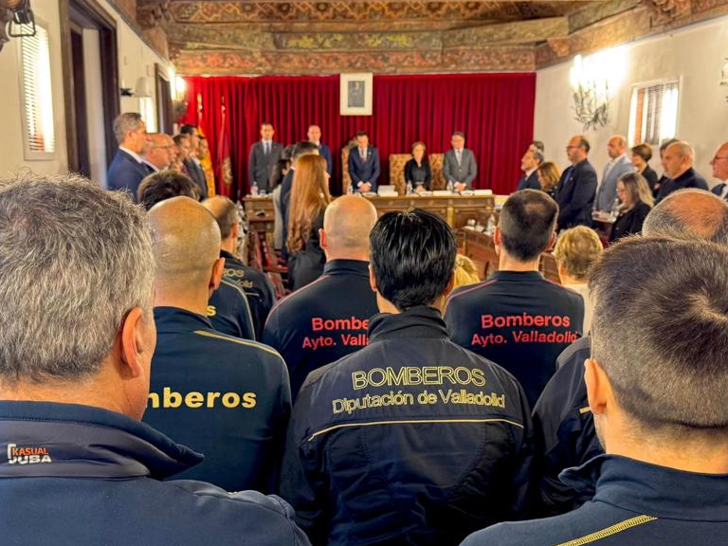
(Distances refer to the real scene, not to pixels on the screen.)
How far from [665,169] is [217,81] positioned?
9810mm

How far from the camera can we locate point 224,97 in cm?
1376

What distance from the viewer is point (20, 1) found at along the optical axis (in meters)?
3.33

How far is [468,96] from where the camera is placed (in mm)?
13719

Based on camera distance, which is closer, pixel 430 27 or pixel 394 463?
pixel 394 463

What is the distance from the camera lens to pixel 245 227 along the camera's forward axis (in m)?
7.39

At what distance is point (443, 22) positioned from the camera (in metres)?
12.5

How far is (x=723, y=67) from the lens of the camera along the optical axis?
7288 mm

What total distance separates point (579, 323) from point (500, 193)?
1183 cm

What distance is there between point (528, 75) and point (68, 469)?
44.1ft

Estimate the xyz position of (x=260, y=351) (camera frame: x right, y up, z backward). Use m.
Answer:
(-0.22, -0.17, -1.64)

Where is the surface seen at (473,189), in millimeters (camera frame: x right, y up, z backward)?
(1928, 1467, -13439)

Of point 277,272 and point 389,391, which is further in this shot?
point 277,272

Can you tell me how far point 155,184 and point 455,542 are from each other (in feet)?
6.77

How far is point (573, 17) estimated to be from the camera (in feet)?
36.7

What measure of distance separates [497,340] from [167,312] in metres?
1.15

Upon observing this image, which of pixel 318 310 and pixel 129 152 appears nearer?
pixel 318 310

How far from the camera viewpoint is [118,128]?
4855 mm

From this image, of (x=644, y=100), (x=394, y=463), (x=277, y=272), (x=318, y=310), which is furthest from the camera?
(x=644, y=100)

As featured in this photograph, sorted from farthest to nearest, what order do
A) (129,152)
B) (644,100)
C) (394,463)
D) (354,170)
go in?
(354,170) > (644,100) > (129,152) > (394,463)

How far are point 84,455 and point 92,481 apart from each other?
2 cm

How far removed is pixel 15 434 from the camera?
2.35 ft

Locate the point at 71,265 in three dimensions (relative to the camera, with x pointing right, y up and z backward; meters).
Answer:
(-0.29, 0.01, -0.79)
